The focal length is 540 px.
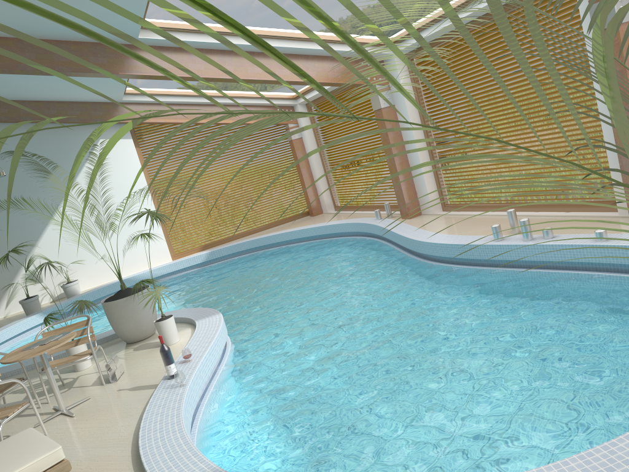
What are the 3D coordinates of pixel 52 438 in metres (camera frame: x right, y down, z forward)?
(-2.33, 1.80, 4.85)

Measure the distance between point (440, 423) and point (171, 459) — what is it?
188 centimetres

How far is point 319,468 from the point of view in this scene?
12.2 feet

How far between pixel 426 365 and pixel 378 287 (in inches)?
110

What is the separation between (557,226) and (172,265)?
9184 millimetres

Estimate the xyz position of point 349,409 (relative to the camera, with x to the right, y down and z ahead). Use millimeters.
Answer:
(281, 1402, 4415)

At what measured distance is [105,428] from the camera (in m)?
4.75

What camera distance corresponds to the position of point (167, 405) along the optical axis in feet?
15.2

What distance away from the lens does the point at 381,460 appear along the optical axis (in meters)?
3.60

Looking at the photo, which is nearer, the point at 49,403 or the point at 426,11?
the point at 49,403

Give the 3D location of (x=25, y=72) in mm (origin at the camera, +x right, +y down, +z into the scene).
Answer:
(-4343, -2451, 8187)

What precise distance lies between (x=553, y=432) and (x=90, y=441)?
3.59 m

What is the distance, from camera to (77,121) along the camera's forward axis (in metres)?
12.9

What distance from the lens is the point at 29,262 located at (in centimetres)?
1229

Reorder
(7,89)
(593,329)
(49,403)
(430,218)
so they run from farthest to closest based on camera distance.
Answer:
(7,89), (430,218), (49,403), (593,329)

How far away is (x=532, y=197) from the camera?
54.6 feet

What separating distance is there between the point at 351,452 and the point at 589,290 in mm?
3116

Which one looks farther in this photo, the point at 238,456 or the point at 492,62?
the point at 492,62

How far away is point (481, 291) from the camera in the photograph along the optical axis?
20.5 ft

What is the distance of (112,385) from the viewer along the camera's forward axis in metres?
5.81

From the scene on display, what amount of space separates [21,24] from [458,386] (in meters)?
7.27

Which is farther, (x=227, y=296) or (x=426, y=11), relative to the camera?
(x=426, y=11)

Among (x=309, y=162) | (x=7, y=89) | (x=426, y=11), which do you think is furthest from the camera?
(x=426, y=11)
